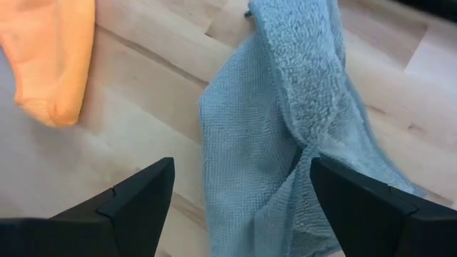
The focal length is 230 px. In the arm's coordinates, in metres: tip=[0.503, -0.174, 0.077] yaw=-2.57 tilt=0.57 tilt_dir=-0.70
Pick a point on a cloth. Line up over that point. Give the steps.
Cloth: pixel (286, 143)
Going straight down, the gripper lands at: (259, 169)
Gap right in the image ≈ 0.019 m
Gap up in the image ≈ 0.016 m
Image right, in the arm's axes = (cos(yaw), sin(yaw)) = (cos(-2.57), sin(-2.57)) = (-0.841, -0.541)
Image up, in the arm's axes = (-sin(yaw), cos(yaw)) = (0.541, -0.841)
Move = gap right × image right + gap up × image up = 0.019 × (-0.841, -0.541) + 0.016 × (0.541, -0.841) = (-0.007, -0.024) m
New position = tip + move = (0.503, -0.174) + (-0.007, -0.024) = (0.496, -0.198) m
Distance to move = √((-0.007)² + (-0.024)²) = 0.025 m
Lined up to begin with (within 0.02 m)? 0.025 ≥ 0.02, so no
